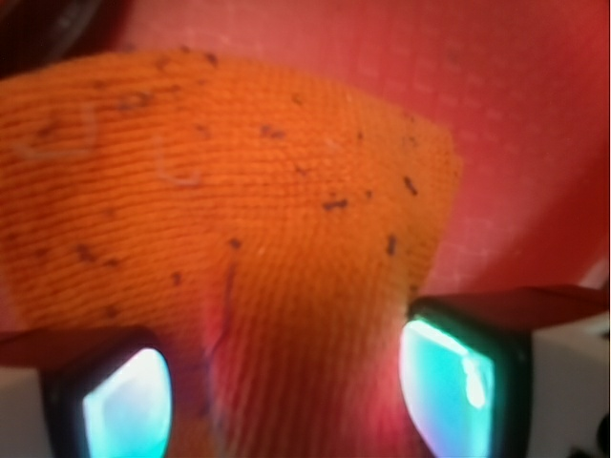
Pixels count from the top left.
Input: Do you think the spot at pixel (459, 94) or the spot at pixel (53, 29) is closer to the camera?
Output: The spot at pixel (53, 29)
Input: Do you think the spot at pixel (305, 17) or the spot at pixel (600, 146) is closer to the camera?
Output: The spot at pixel (305, 17)
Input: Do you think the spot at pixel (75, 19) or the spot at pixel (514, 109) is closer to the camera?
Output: The spot at pixel (75, 19)
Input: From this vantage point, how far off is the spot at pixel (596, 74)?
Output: 97 mm
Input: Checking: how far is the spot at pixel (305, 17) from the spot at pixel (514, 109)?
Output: 68 mm
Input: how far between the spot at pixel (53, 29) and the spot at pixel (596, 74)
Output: 163 mm
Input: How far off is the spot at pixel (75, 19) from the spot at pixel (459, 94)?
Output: 98 mm
